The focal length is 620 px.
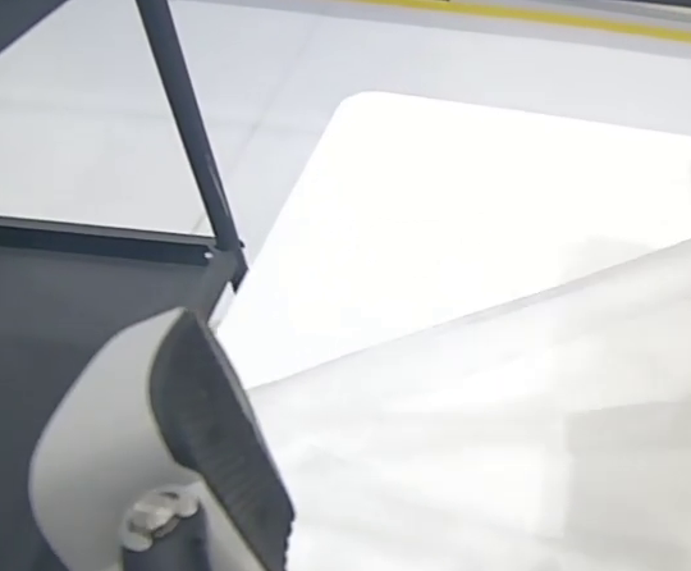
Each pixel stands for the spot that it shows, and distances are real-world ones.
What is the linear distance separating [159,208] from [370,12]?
1175mm

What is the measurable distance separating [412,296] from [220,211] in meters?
0.406

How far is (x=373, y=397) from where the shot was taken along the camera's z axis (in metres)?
0.329

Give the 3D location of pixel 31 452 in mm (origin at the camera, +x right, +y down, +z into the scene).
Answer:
(-277, 151, 617)

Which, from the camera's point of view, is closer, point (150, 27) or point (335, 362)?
point (335, 362)

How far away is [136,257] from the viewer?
79.5 cm

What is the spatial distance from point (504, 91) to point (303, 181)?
1.601 meters

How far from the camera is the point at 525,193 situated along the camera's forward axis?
439 millimetres

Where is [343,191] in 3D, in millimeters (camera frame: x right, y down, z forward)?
(0, -67, 455)

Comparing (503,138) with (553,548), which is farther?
(503,138)

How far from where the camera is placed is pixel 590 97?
1.841 metres

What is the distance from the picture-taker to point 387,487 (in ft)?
0.957

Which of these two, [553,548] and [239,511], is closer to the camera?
[239,511]

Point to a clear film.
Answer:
(579, 368)

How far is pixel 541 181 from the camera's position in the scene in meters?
0.448

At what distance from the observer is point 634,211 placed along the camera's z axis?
416mm

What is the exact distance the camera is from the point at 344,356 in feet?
1.152

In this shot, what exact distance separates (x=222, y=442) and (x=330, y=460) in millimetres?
213
